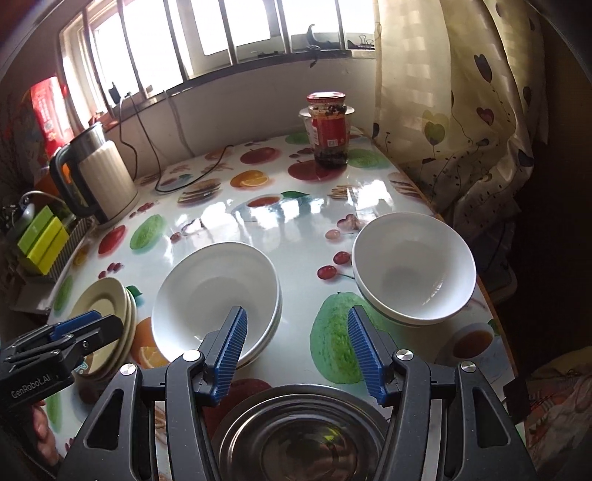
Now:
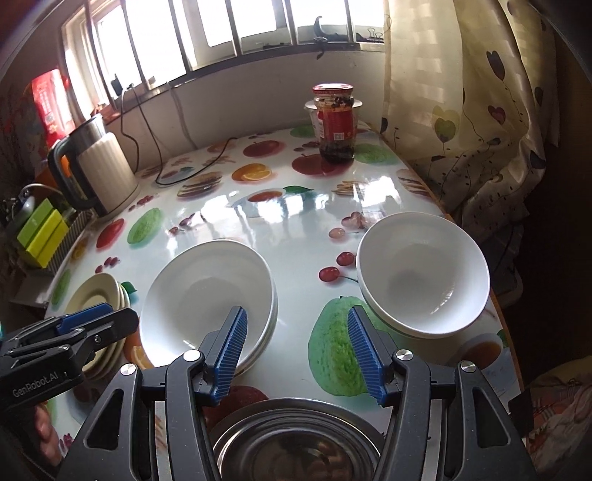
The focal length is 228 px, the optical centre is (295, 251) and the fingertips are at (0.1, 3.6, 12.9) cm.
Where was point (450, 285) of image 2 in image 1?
[440, 277]
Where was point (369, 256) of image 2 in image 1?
[363, 254]
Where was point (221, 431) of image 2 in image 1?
[230, 422]
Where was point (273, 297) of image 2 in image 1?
[278, 293]
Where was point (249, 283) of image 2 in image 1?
[255, 281]
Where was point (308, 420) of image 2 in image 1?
[313, 406]
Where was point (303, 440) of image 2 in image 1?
[308, 427]
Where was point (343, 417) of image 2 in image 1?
[346, 400]
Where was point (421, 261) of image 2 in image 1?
[412, 257]
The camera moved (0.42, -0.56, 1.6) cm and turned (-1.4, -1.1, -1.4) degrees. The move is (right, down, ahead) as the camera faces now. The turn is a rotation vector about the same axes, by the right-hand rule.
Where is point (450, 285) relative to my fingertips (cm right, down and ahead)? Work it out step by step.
Match in image 1: (440, 277)
Lens distortion: large, but it mostly cancels out here
Corrected for the turn = (440, 277) rotated by (1.4, 1.1, 1.4) degrees = (445, 275)
Shift in y = 275 - 285 = -10 px
Pixels from centre = 275 - 251 = 24 px
Depth = (focal length × move down - pixels from centre × move ahead) / shift = (228 × (-0.56) - 24 × 1.6) / (-10) = (-127.68 - 38.4) / (-10) = -166.08 / (-10) = 16.6 cm
Right of the camera ≈ 13.7 cm
Down from the camera ≈ 3.0 cm
From the fingertips = (right, down, depth) - fingertips = (13.7, 3.0, 16.6) - (0.1, 3.6, 12.9) = (13.6, -0.6, 3.7) cm
Between the fingers? no
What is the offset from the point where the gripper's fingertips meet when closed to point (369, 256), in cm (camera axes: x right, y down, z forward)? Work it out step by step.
Match in image 1: (363, 254)
Lens distortion: small
Corrected for the turn = (363, 254) rotated by (1.4, 1.1, 1.4) degrees = (368, 250)
Shift in y = 250 - 256 = -6 px, too small to triangulate
Estimated depth ≈ 17.1 cm
Right of the camera ≈ 5.7 cm
Down from the camera ≈ 0.4 cm
From the fingertips = (right, down, depth) - fingertips = (5.7, 0.4, 17.1) - (0.1, 3.6, 12.9) = (5.6, -3.2, 4.2) cm
Between the fingers? no
